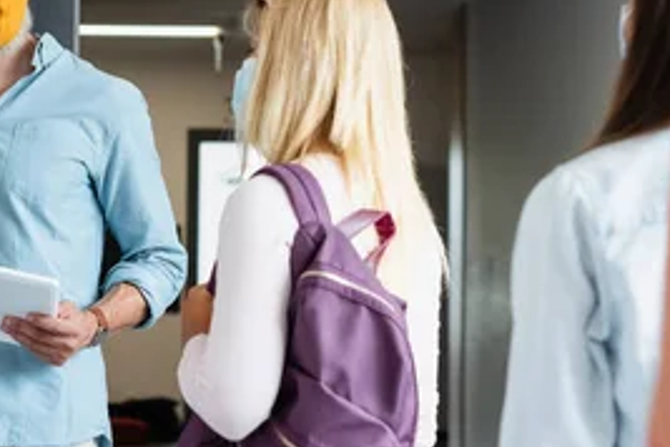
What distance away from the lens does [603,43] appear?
20.5ft

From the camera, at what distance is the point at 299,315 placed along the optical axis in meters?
1.70

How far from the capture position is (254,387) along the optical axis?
1.69 m

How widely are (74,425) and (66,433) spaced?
0.02 metres

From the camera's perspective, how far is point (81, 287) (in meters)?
2.32

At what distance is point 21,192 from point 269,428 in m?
0.74

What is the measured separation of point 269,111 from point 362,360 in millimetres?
352

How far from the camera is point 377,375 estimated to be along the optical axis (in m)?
1.76

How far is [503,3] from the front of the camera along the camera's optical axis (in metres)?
8.28

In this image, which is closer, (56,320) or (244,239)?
(244,239)

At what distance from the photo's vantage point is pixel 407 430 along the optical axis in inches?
70.5

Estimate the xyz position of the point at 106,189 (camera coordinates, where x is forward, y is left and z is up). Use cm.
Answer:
(237, 38, 6)

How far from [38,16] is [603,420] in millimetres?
1716

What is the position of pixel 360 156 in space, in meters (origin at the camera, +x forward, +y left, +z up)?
(1.83, -0.03, 0.09)

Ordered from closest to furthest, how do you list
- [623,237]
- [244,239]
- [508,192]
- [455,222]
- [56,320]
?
[623,237] → [244,239] → [56,320] → [508,192] → [455,222]

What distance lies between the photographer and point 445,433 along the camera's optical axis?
10809 mm

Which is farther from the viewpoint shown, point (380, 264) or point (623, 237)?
point (380, 264)

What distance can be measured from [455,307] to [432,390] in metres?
7.61

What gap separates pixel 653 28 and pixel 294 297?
64 cm

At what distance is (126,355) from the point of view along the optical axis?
35.9 feet

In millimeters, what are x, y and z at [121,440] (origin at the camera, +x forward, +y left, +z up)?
(9786, 1470, -1497)

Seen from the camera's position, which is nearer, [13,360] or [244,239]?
[244,239]

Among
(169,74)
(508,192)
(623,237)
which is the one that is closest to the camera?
(623,237)
